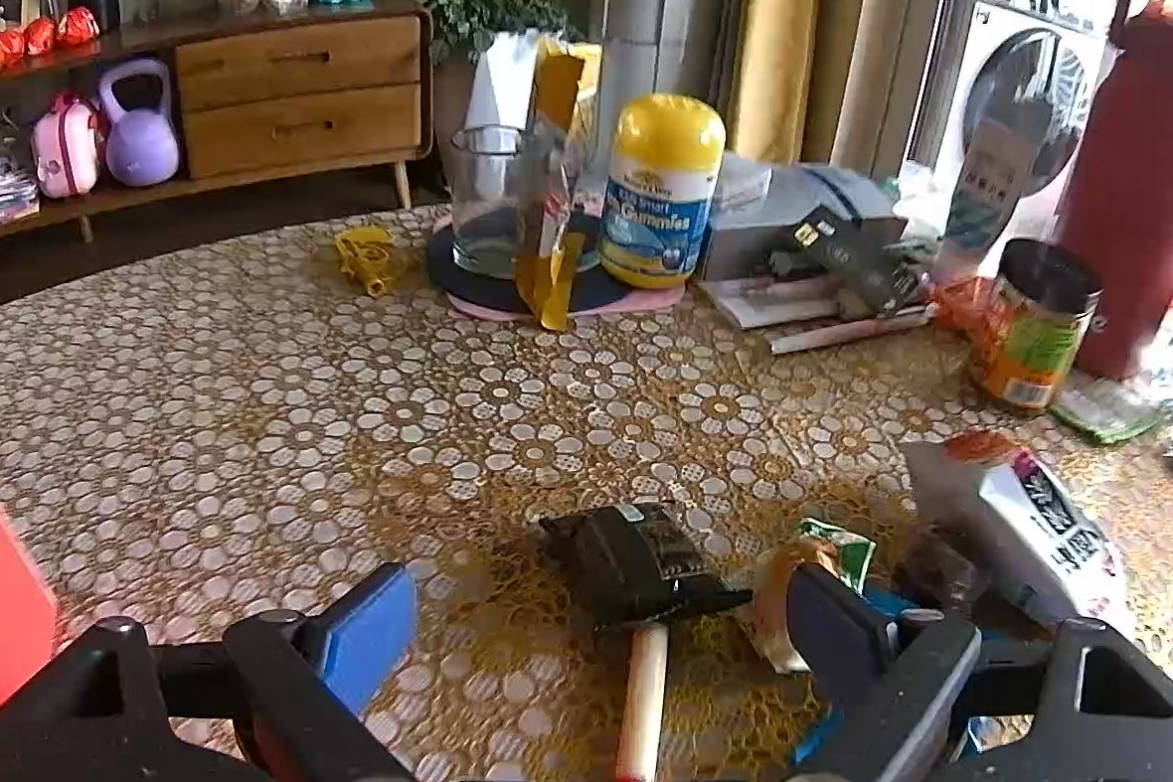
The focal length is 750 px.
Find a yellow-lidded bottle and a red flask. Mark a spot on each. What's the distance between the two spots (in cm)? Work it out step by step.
Yellow-lidded bottle: pixel (668, 136), depth ~ 38.2 cm
Red flask: pixel (1137, 195), depth ~ 35.8 cm
Gap in the image plane ~ 29.1 cm
Depth gap = 38.2 - 35.8 = 2.4 cm
Straight-line distance = sqrt(gap in the image plane**2 + depth gap**2) = sqrt(29.1**2 + 2.4**2) = 29.2 cm
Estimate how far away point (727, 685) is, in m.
0.242
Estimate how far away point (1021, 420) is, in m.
0.378
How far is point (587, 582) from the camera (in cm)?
25.1
